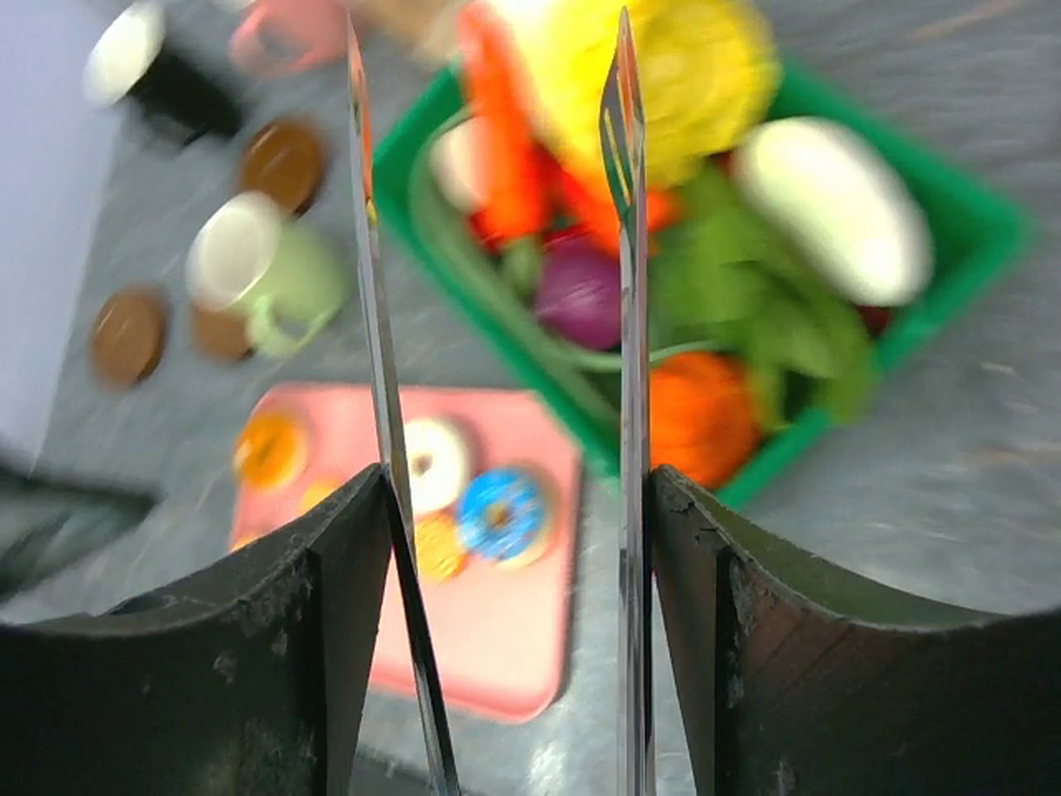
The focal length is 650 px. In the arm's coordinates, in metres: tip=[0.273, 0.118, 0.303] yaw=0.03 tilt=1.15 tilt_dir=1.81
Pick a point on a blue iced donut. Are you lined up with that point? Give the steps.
Blue iced donut: pixel (503, 513)
Where the gripper would land if lowered straight down: (714, 520)
Error right in the picture ≈ -0.131 m
Error up in the picture ≈ 0.007 m
Picture right, in the arm's axes = (cos(yaw), sin(yaw)) = (cos(0.03), sin(0.03)) = (1.000, 0.030)
Picture up, in the arm's axes = (-sin(yaw), cos(yaw)) = (-0.030, 1.000)
Move = error right * picture right + error up * picture up = -0.131 * (1.000, 0.030) + 0.007 * (-0.030, 1.000) = (-0.131, 0.003) m
Goal = tip + move = (0.273, 0.118) + (-0.131, 0.003) = (0.142, 0.121) m
Distance to move = sqrt((-0.131)^2 + 0.003^2) = 0.131 m
Lined up (within 0.02 m)? 0.131 >= 0.02, so no
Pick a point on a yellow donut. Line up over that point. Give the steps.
Yellow donut: pixel (440, 554)
Where the gripper would land if lowered straight down: (714, 520)
Error right in the picture ≈ -0.192 m
Error up in the picture ≈ -0.019 m
Picture right, in the arm's axes = (cos(yaw), sin(yaw)) = (cos(0.03), sin(0.03)) = (1.000, 0.030)
Picture up, in the arm's axes = (-sin(yaw), cos(yaw)) = (-0.030, 1.000)
Move = error right * picture right + error up * picture up = -0.192 * (1.000, 0.030) + (-0.019) * (-0.030, 1.000) = (-0.191, -0.025) m
Goal = tip + move = (0.273, 0.118) + (-0.191, -0.025) = (0.082, 0.093) m
Distance to move = sqrt((-0.191)^2 + (-0.025)^2) = 0.193 m
Lined up before the move (within 0.02 m)? 0.193 >= 0.02, so no
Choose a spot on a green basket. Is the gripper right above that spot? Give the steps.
Green basket: pixel (978, 231)
Where the gripper would land if lowered straight down: (714, 520)
Error right in the picture ≈ 0.152 m
Error up in the picture ≈ 0.139 m
Picture right, in the arm's axes = (cos(yaw), sin(yaw)) = (cos(0.03), sin(0.03)) = (1.000, 0.030)
Picture up, in the arm's axes = (-sin(yaw), cos(yaw)) = (-0.030, 1.000)
Move = error right * picture right + error up * picture up = 0.152 * (1.000, 0.030) + 0.139 * (-0.030, 1.000) = (0.148, 0.144) m
Goal = tip + move = (0.273, 0.118) + (0.148, 0.144) = (0.421, 0.262) m
Distance to move = sqrt(0.148^2 + 0.144^2) = 0.206 m
Lined up (within 0.02 m)? 0.206 >= 0.02, so no
